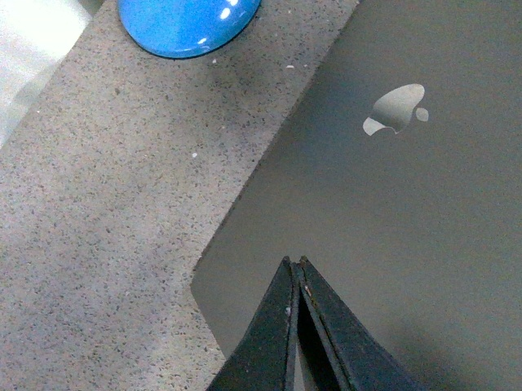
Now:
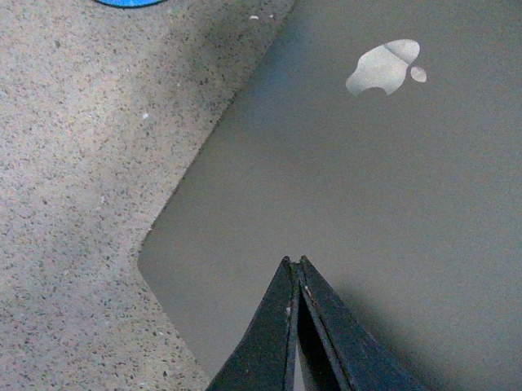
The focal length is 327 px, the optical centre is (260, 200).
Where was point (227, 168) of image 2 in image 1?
[269, 203]
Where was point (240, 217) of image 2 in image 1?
[281, 248]
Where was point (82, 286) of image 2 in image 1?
[141, 305]
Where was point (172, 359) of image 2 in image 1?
hidden
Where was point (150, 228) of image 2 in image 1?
[200, 255]
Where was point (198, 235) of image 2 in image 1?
[244, 263]
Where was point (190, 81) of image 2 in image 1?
[234, 124]
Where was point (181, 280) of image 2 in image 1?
[229, 303]
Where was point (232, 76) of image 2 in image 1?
[271, 120]
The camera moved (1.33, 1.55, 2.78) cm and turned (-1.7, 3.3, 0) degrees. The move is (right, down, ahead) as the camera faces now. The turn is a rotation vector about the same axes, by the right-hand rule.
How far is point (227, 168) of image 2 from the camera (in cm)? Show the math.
In image 1: (269, 203)
Lens distortion: small
Without the rotation = (269, 203) rotated by (1.7, -3.3, 0) degrees = (250, 193)
Disparity in y = 193 − 168 = 25 px
Pixels from centre = 193 − 200 = -7 px
Depth = (focal length × move down − pixels from centre × move ahead) / disparity = (327 × 1.55 − (-7) × 2.78) / 25 = (506.85 − (-19.46)) / 25 = 526.31 / 25 = 21.1 cm
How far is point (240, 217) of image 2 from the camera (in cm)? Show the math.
In image 1: (281, 248)
Lens distortion: small
Without the rotation = (281, 248) rotated by (1.7, -3.3, 0) degrees = (262, 238)
Disparity in x = 262 − 240 = 22 px
Pixels from centre = 262 − 260 = 2 px
Depth = (focal length × move right − pixels from centre × move ahead) / disparity = (327 × 1.33 − 2 × 2.78) / 22 = (434.91 − 5.56) / 22 = 429.35 / 22 = 19.5 cm
